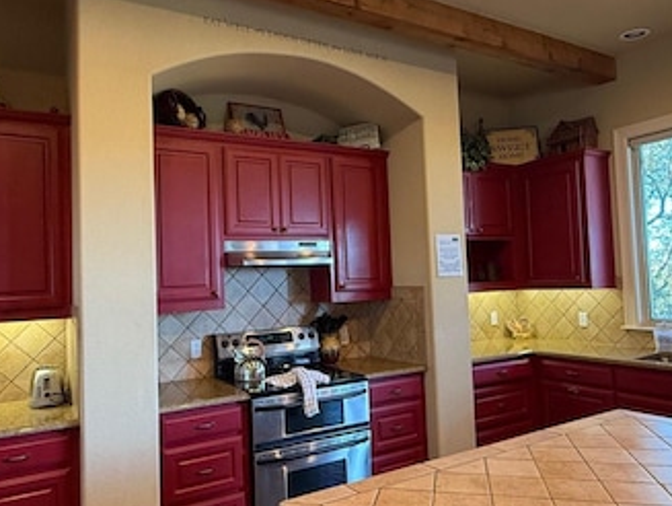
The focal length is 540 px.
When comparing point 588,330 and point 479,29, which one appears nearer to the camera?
point 479,29

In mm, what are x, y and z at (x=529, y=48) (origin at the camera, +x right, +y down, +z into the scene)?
(1281, -1368, 3695)

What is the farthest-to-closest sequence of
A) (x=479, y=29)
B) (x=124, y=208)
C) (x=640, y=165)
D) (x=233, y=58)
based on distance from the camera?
1. (x=640, y=165)
2. (x=479, y=29)
3. (x=233, y=58)
4. (x=124, y=208)

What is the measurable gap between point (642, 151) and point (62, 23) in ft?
13.2

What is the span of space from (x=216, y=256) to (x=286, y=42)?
4.09ft

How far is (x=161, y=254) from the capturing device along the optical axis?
289 cm

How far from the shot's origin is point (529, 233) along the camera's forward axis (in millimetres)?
4424

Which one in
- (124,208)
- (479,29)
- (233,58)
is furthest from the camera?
(479,29)

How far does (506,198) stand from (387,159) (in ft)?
4.03

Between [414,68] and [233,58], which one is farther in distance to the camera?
[414,68]

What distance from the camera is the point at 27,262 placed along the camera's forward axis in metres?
2.57

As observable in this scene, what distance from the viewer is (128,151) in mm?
2474

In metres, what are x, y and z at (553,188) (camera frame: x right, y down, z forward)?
(1.68, -0.50, 4.28)

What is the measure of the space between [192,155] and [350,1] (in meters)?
1.18

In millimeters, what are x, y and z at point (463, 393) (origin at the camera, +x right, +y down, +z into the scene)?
(825, 920, 3588)

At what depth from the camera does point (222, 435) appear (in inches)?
109

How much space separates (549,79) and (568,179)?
886 mm

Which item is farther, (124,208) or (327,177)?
(327,177)

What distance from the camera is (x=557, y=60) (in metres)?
3.85

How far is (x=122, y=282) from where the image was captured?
2418 mm

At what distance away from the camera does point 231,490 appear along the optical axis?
9.05ft

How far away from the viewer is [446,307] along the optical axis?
356 cm

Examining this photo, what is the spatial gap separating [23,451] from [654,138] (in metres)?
4.35
